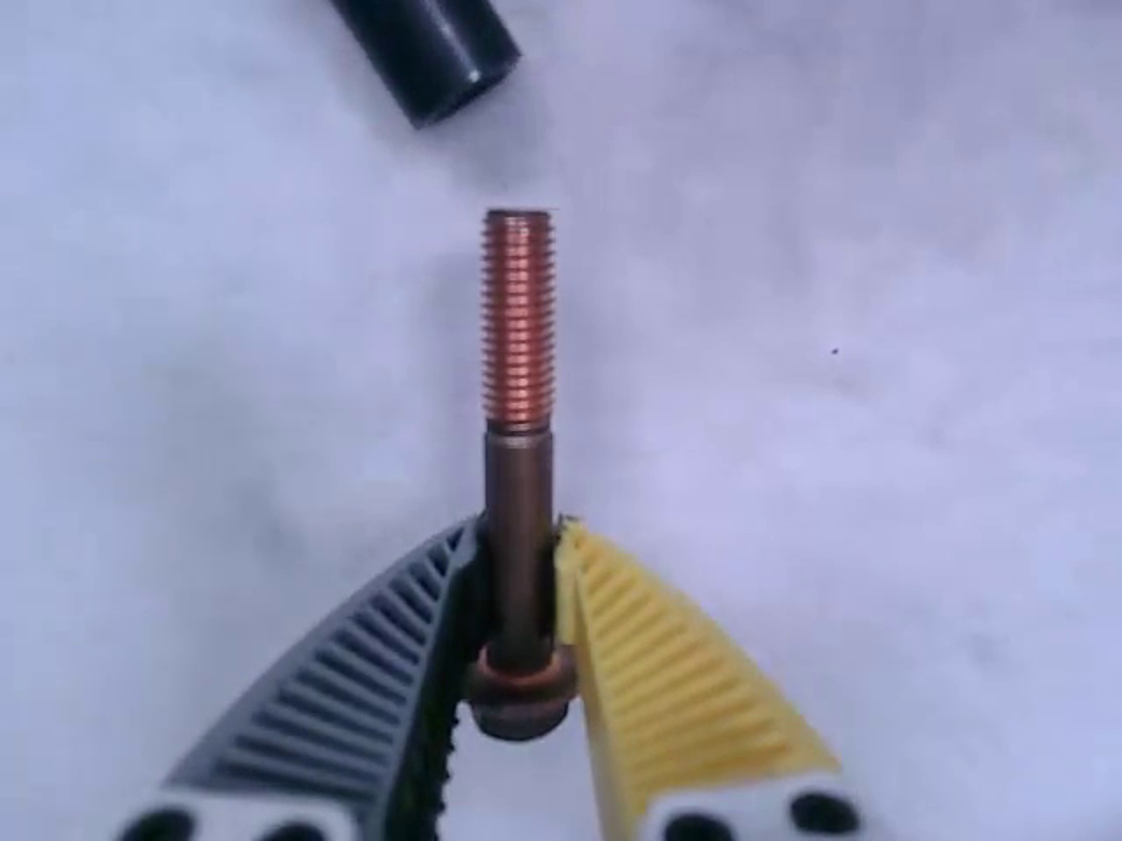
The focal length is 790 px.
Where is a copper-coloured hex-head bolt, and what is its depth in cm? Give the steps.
Location: (523, 682)
Edges: (521, 211), (521, 738)
Size in pixels = 738 − 211 = 527 px
True size ≈ 7.8 cm
Distance from the camera = focal length × true size ÷ size in pixels = 790 × 7.8 ÷ 527 = 11.7 cm
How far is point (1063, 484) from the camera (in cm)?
12.9
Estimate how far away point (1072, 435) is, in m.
0.13
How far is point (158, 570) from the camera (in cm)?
15.3
